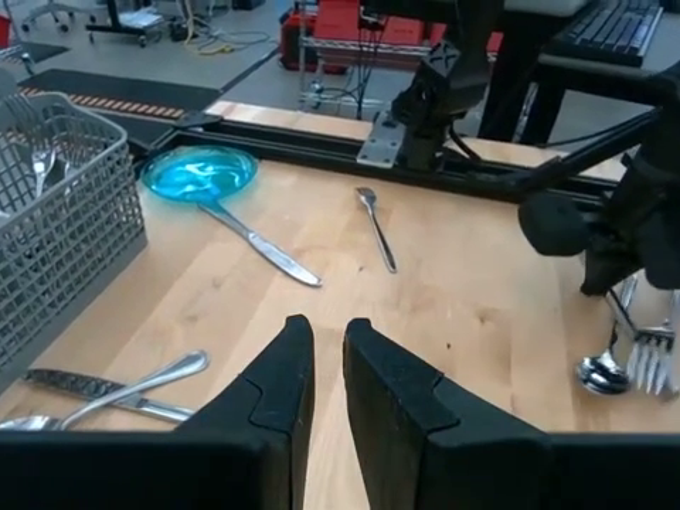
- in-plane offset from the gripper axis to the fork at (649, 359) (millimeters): right by 293; down by 156
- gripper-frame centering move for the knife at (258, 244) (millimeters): left by 50; down by 107
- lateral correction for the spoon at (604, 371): right
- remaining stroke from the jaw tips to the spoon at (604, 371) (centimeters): 22.7
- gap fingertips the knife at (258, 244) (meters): 0.416
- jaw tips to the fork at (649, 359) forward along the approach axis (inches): 9.4
